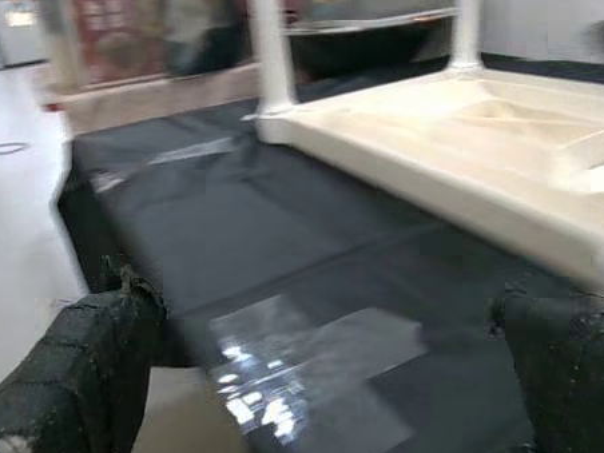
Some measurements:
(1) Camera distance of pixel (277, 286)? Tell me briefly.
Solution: The range from the camera to pixel (277, 286) is 41.4 cm.
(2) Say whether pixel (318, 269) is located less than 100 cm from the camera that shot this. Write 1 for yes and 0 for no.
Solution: 1
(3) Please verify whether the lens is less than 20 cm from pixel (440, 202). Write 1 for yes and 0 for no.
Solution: 0
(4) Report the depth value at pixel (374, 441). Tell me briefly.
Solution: Along the camera's viewing axis, pixel (374, 441) is 27.5 cm out.
